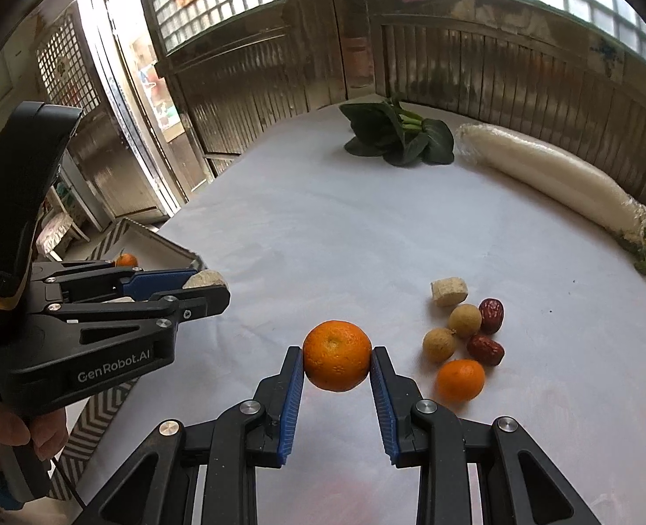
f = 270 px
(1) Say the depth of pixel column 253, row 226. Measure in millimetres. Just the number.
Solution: 300
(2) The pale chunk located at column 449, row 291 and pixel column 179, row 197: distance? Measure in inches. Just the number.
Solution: 83.7
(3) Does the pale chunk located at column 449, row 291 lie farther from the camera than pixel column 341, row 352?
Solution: yes
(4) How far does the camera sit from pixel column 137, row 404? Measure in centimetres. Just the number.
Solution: 17.7
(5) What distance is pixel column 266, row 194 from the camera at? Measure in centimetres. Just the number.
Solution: 33.8
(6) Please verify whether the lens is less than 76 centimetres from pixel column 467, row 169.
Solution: yes
